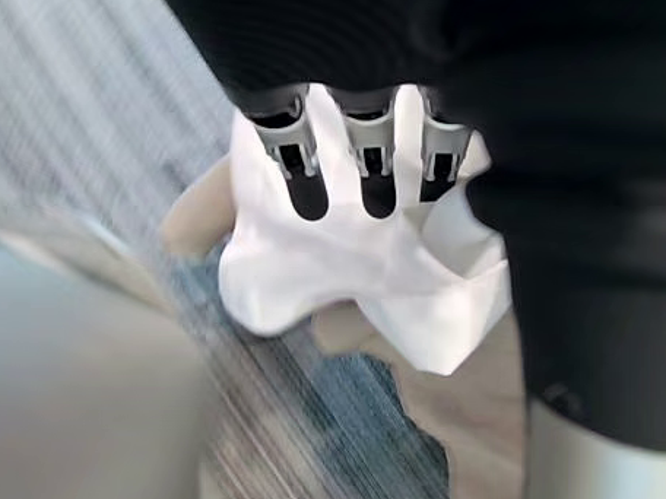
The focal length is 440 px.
Camera distance of the surface at (390, 221) in centimeters? A rough figure will do. Answer in a sentence.
The surface at (390, 221) sits about 17 cm away.
please estimate depth for the surface at (187, 129)
(in centimeters) A rough figure will do. Answer in a sentence.
I'd say 44 cm.
Find which of the surface at (288, 458) and the surface at (310, 104) lies farther from the camera. Answer in a sentence.
The surface at (288, 458) is the farther one.
From the camera's point of view, is the surface at (173, 88) more than 100 cm away?
No.
How much distance separates the camera from the surface at (180, 79) in centimeters? A rough figure will do. Answer in a sentence.
The surface at (180, 79) sits about 45 cm away.
distance from camera to the surface at (286, 353) in centimeters? A rough figure will do. Answer in a sentence.
Its depth is about 44 cm.
Find the real distance, not the image one, between the surface at (187, 129) and the surface at (180, 79). (in centimeters) A rough figure will do. Tell me briefly.
Just about 5 cm.
